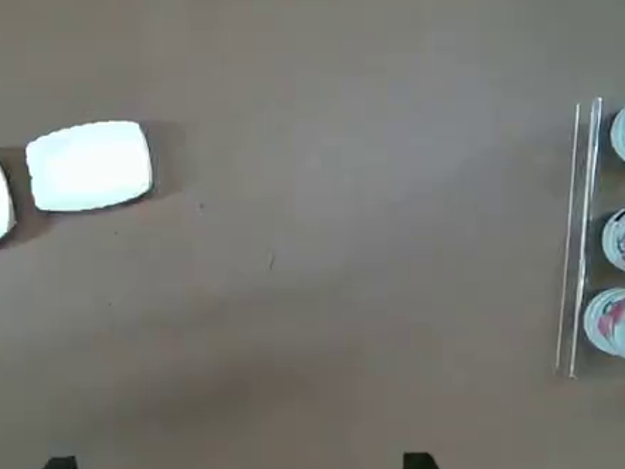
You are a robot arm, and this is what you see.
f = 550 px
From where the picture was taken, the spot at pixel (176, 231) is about 24.0 in away.
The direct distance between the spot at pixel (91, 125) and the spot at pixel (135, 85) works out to 2.8 in.
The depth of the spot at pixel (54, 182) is 22.5 in.
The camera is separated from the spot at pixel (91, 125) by 22.5 in.
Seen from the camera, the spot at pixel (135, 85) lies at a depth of 23.8 in.
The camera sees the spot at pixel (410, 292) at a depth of 23.8 in.
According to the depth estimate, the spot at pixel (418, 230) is 23.7 in from the camera.
